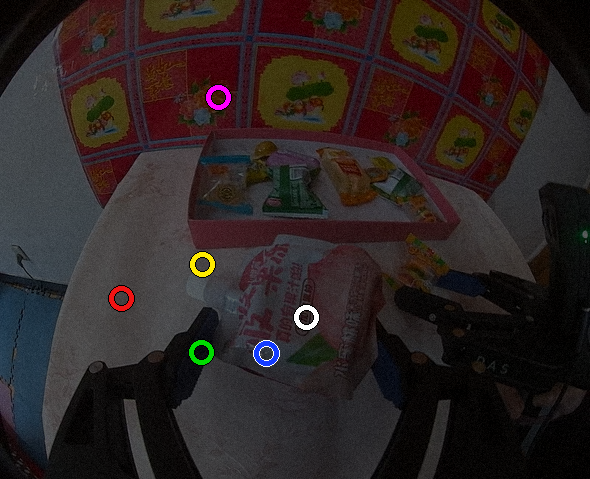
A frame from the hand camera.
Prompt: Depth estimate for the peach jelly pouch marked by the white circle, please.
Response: It's roughly 8.7 centimeters from the lens.

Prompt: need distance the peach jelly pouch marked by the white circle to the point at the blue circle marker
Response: Around 2.2 centimeters, point to point.

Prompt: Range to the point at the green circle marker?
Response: 8.5 centimeters.

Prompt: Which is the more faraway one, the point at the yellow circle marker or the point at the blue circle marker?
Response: That's the point at the yellow circle marker.

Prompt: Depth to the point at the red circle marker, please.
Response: Estimated at 13.2 centimeters.

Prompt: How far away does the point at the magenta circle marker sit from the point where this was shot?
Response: It's 22.3 centimeters away.

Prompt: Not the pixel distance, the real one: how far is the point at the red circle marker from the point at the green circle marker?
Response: Around 9.8 centimeters, point to point.

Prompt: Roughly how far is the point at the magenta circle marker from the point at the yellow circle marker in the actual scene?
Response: Estimated: 21.0 centimeters.

